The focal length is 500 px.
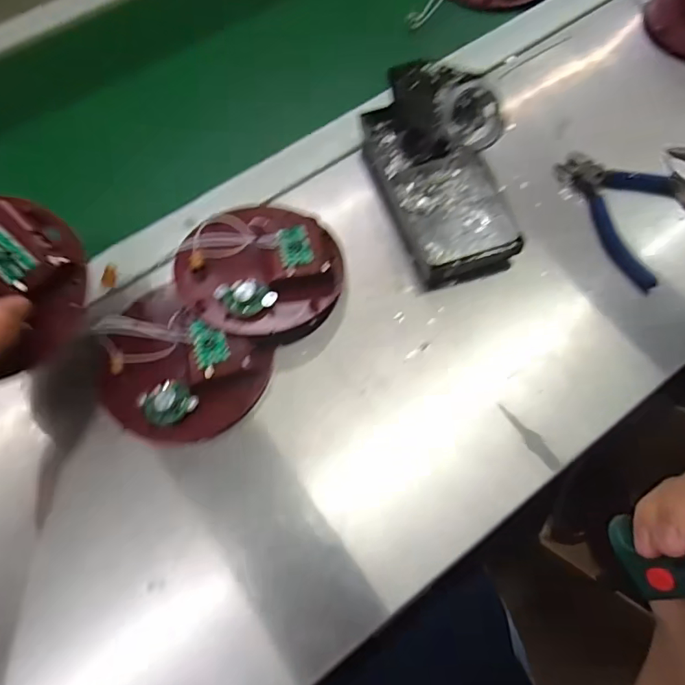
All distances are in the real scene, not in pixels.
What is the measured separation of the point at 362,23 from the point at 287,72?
92mm

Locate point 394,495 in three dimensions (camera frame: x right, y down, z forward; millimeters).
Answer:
(73, 213, 697)

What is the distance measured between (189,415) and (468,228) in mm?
245

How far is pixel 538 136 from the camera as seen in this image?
42.3 cm

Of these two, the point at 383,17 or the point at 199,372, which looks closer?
the point at 199,372

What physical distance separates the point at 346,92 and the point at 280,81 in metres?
0.071

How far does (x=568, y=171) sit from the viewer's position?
0.407m

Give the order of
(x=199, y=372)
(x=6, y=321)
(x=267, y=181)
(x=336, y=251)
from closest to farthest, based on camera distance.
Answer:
(x=6, y=321), (x=199, y=372), (x=336, y=251), (x=267, y=181)

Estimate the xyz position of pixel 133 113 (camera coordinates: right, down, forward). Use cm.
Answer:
(-19.9, -22.0, 47.5)

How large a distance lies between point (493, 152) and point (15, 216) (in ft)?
1.189

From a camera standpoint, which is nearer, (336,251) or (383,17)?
(336,251)

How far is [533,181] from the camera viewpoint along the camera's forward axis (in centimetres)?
40.5

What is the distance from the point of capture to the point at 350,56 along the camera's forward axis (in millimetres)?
516

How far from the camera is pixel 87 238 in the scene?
1.519 ft

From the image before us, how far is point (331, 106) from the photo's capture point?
53.2cm

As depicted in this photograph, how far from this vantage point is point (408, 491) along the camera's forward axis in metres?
0.688

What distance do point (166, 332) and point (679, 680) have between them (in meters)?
0.343

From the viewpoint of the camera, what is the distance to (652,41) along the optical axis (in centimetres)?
47.3

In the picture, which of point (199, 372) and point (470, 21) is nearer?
point (199, 372)

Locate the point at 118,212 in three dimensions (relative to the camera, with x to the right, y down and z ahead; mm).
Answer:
(-213, -125, 478)

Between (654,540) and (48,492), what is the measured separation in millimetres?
399

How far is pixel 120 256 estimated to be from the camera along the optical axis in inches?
15.45

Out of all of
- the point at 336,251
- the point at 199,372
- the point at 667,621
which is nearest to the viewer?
the point at 667,621
